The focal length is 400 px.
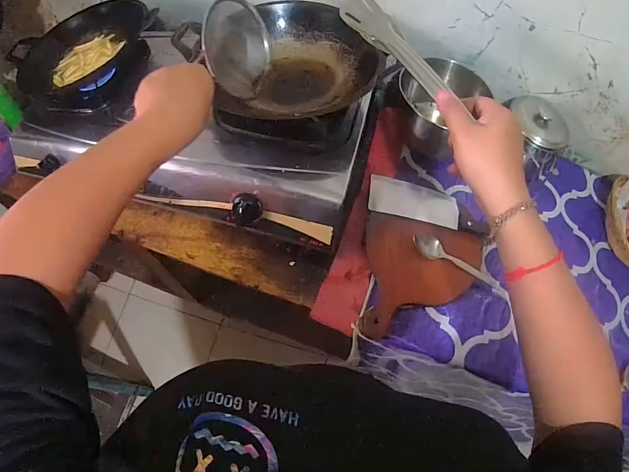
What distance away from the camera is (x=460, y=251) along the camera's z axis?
623 mm

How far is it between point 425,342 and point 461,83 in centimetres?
44.8

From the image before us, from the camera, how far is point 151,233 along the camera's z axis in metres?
0.664

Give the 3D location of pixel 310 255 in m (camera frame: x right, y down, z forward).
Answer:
(-0.007, 0.032, 0.639)

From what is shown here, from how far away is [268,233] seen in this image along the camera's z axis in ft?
2.159

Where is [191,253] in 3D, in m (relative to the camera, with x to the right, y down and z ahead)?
(-0.206, 0.028, 0.646)

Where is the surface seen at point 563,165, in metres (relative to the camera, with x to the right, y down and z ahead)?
(0.549, -0.162, 0.737)

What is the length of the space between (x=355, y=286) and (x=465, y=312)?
18.8 cm

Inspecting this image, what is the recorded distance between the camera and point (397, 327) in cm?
59.1

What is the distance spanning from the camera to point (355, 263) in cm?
63.0

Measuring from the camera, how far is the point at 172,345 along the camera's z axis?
138.4 centimetres

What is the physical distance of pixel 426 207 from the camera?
65.4cm

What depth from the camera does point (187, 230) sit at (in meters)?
0.666

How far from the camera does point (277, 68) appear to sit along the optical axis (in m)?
0.625

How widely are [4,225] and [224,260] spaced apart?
0.434 meters
